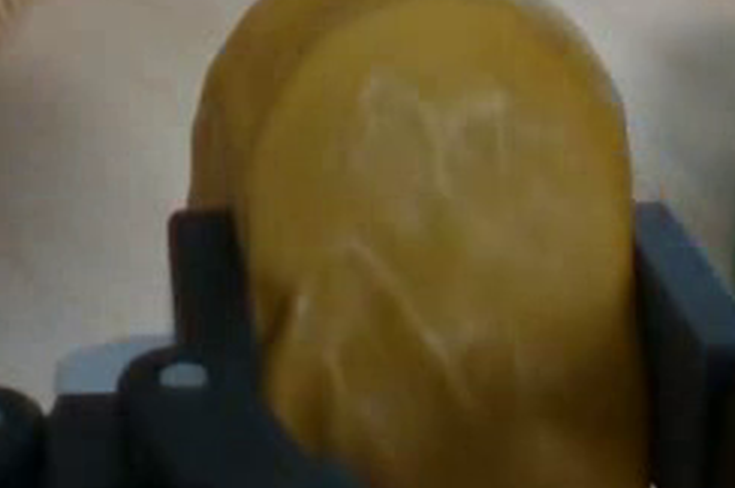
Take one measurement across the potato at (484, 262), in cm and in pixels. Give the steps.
Physical size ≈ 3.7 cm
Opposite edges: (249, 276), (631, 254)
Apparent size = √((631 − 249)² + (276 − 254)²) = 383 px
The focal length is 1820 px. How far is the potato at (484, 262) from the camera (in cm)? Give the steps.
Distance = focal length × physical size / apparent size = 1820 × 3.7 / 383 = 17.6 cm
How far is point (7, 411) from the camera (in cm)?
14.5
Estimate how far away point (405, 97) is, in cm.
17.4
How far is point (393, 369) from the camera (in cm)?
16.6
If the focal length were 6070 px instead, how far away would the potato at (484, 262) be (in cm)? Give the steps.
Distance = focal length × physical size / apparent size = 6070 × 3.7 / 383 = 58.6 cm
